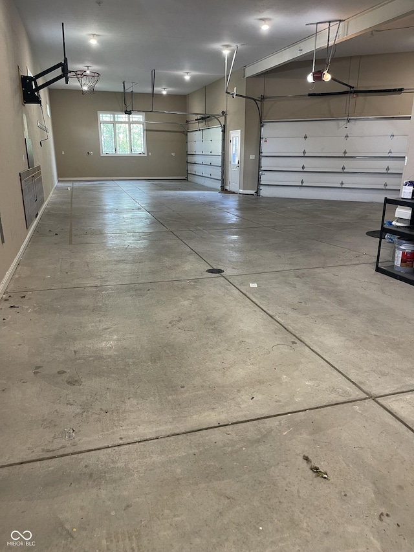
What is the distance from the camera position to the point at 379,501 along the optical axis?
5.16ft

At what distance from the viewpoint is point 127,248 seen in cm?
563

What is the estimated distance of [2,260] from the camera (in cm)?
396

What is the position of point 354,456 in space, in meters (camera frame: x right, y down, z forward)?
(0.69, 0.84, 1.81)

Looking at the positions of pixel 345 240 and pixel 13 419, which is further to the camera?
pixel 345 240

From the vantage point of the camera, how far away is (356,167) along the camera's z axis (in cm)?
1144

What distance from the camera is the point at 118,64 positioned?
12.1 metres

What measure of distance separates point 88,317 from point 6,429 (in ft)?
4.68

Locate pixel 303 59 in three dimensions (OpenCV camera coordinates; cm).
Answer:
(272, -613, 1102)

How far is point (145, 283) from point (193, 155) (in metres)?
14.7

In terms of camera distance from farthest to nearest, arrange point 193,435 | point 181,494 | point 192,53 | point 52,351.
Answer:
point 192,53
point 52,351
point 193,435
point 181,494

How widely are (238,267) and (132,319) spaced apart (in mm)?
1856

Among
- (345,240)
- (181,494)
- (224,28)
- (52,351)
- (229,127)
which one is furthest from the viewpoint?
(229,127)

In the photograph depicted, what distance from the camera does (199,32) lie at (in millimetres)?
8688

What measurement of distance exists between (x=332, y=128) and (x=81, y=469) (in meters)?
11.8

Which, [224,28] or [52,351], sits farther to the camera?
[224,28]

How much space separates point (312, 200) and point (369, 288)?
8.17 meters

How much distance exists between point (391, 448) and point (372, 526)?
48 centimetres

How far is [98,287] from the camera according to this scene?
404 cm

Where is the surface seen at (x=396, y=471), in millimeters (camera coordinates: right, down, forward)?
(842, 866, 1723)

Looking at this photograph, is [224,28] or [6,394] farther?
[224,28]

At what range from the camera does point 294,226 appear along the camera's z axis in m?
7.60

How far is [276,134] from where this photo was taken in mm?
12148
